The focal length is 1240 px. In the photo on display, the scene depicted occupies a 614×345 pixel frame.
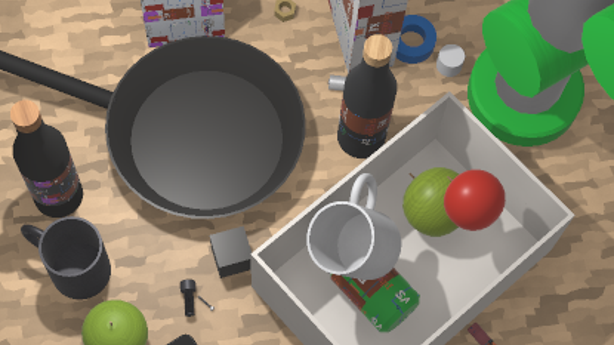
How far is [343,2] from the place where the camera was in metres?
1.494

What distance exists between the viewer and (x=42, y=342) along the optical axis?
55.91 inches

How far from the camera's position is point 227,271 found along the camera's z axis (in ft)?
4.731

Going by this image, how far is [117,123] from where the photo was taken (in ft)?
4.912

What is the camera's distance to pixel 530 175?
1392mm

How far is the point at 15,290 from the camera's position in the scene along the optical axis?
4.733ft

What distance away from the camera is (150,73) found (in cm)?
152.9

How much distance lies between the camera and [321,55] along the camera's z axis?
1575mm

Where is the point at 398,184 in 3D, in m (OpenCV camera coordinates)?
(0.111, 0.014, 1.508)

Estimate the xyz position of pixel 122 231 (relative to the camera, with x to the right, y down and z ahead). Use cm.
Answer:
(-22.1, 7.1, 147.5)

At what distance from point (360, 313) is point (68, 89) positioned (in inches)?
17.30

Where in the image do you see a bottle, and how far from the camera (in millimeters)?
(367,101), 1386 millimeters

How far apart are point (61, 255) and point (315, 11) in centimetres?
45.2
